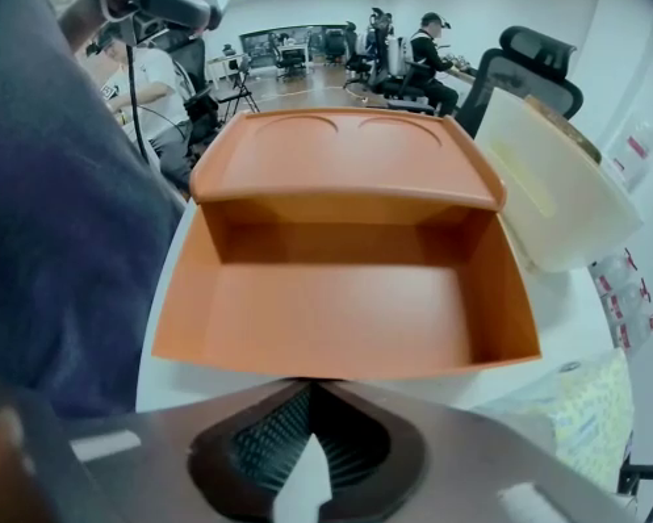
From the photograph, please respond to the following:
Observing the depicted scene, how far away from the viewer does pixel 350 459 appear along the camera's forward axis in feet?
0.201

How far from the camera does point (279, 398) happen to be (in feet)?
0.237

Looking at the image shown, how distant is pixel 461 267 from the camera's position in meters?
0.161

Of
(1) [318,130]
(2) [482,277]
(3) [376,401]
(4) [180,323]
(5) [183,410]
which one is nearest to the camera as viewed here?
(5) [183,410]

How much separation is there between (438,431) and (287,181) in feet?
0.513

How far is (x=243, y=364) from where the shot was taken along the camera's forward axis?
0.436 feet

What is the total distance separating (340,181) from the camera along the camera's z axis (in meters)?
0.134

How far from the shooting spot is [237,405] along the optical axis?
61 millimetres

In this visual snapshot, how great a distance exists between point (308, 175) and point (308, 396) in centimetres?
14.2

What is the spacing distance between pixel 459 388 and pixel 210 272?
0.220 metres

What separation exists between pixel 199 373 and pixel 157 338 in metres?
0.046

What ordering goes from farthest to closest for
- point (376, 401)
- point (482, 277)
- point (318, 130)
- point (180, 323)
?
point (318, 130) → point (482, 277) → point (180, 323) → point (376, 401)

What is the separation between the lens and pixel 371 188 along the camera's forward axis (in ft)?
0.430

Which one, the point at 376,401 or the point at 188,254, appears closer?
the point at 376,401

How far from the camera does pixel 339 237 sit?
17.6cm

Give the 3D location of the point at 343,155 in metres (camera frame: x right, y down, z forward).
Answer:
(0.014, -0.085, 0.152)

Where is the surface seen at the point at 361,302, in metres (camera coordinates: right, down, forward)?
(0.028, 0.032, 0.151)

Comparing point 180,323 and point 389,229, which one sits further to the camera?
point 389,229

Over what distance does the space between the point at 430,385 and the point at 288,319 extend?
0.121 m

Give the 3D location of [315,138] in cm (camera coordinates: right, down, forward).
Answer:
(-0.9, -11.2, 16.8)

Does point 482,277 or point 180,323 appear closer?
point 180,323

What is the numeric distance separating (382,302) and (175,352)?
16.2 cm

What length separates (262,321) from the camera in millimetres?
146
